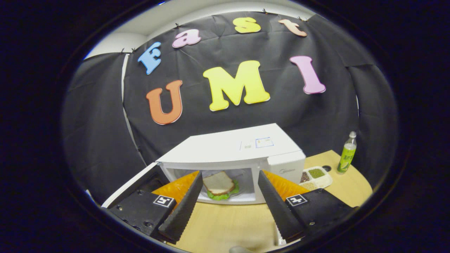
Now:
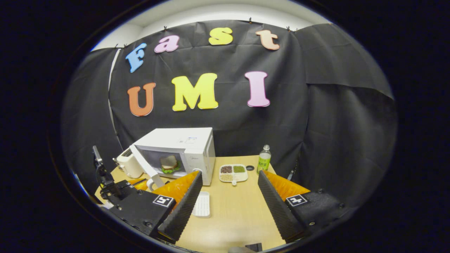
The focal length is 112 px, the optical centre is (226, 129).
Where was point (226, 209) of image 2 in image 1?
hidden
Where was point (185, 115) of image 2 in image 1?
[227, 114]
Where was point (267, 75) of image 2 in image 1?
[311, 59]
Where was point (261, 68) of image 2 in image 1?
[302, 53]
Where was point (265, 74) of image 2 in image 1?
[309, 58]
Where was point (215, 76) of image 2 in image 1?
[257, 63]
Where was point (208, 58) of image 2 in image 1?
[242, 46]
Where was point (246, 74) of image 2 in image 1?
[291, 59]
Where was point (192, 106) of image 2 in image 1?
[236, 102]
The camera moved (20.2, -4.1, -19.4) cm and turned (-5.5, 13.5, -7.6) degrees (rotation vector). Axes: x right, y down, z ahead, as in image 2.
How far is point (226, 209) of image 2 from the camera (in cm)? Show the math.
Same point in image 1: hidden, so can't triangulate
Depth by eye ≈ 35.1 cm
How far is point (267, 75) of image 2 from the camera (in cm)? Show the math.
Same point in image 1: (311, 59)
Lens distortion: too large to triangulate
Depth by eye ≈ 69.2 cm
